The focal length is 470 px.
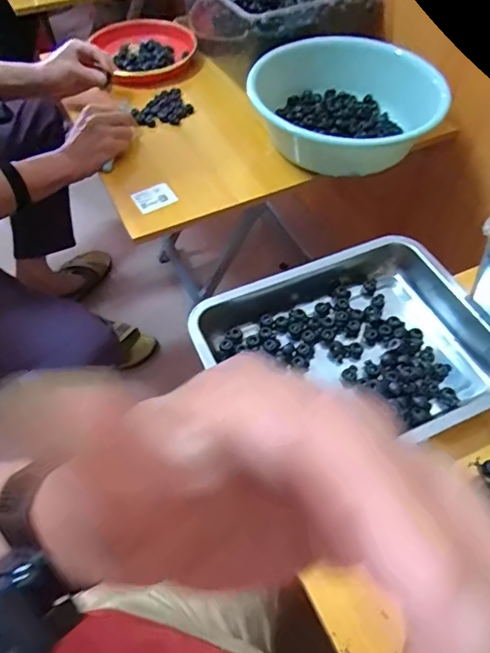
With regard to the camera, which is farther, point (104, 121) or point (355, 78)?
point (355, 78)

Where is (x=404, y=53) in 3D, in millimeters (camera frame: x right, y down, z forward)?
(247, -422, 727)

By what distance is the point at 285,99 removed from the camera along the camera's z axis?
85.9 centimetres

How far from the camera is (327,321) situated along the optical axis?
0.574 m

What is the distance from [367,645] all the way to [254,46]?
89.7cm

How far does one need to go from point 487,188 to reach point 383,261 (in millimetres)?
391

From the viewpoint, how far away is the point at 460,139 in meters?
0.853

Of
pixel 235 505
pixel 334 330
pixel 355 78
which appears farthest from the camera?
pixel 355 78

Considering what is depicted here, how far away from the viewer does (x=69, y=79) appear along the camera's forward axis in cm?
83.0

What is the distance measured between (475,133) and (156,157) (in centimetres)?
57.2

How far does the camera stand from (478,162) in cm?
84.7

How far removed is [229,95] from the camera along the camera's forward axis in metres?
0.971

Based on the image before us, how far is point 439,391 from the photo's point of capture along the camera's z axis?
1.687 ft

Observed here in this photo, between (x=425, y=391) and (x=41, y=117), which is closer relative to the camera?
(x=425, y=391)

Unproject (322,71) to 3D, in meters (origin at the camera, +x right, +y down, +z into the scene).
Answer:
(0.138, -0.453, 0.836)

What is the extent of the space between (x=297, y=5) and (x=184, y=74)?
0.824 ft

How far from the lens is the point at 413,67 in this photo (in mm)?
732

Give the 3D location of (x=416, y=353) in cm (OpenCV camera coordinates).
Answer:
(20.1, 3.1, 55.0)

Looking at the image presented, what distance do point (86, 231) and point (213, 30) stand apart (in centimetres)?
55.0

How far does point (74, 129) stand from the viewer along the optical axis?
762 mm

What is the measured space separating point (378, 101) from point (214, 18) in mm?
426

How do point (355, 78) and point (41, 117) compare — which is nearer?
point (355, 78)

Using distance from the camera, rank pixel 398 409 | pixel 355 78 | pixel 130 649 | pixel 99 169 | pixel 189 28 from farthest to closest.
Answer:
pixel 189 28 → pixel 355 78 → pixel 99 169 → pixel 398 409 → pixel 130 649
